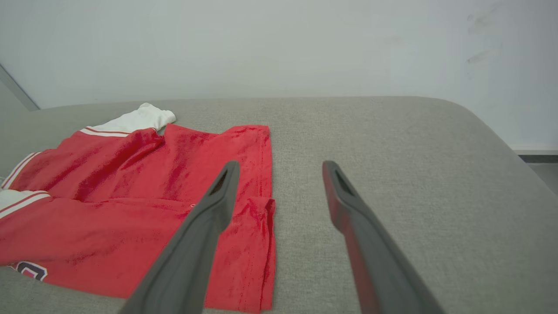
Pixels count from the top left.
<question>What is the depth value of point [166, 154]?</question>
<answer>31.7 cm</answer>
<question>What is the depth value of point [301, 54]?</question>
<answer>55.2 cm</answer>
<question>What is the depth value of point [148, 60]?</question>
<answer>60.0 cm</answer>
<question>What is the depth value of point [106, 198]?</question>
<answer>26.4 cm</answer>
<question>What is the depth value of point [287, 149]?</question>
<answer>31.5 cm</answer>
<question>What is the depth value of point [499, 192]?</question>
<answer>24.9 cm</answer>
